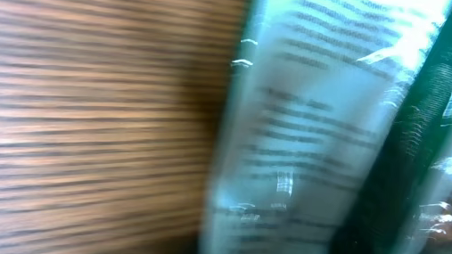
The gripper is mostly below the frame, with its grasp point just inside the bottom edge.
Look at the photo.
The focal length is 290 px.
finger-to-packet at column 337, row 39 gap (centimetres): 6.8
